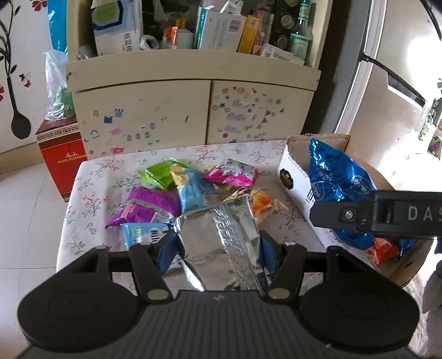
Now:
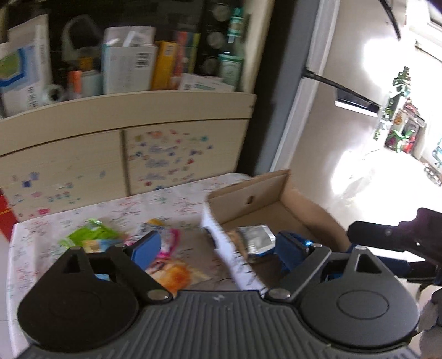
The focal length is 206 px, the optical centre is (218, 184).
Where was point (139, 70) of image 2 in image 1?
[231, 33]
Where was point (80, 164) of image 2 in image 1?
[168, 106]
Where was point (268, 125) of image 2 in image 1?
[329, 101]
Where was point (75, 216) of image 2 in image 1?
[151, 156]
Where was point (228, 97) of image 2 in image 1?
[300, 68]
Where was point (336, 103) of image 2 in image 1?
[388, 86]
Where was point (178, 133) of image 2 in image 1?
[258, 92]
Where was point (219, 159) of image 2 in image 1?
[288, 123]
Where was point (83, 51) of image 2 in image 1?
[174, 15]
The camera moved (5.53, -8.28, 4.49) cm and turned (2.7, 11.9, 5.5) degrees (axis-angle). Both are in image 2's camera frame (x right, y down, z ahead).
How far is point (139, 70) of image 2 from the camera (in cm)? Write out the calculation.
In image 1: (231, 33)
Lens distortion: too large to triangulate
Depth by eye: about 26.3 cm
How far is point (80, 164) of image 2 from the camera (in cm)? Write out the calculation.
In image 1: (168, 106)
Lens distortion: too large to triangulate
Depth by eye: about 29.4 cm
